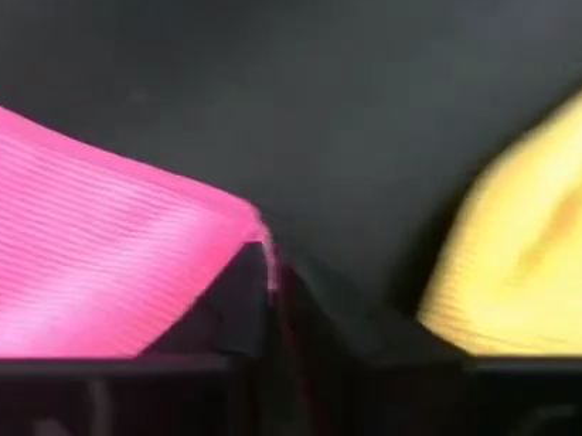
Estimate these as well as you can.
wrist frame vert delta from the gripper axis to the yellow towel @ (568,239): 9mm up.
L/R of the yellow towel @ (568,239) w.r.t. gripper: Right.
the yellow towel @ (568,239) depth from viewpoint: 101mm.
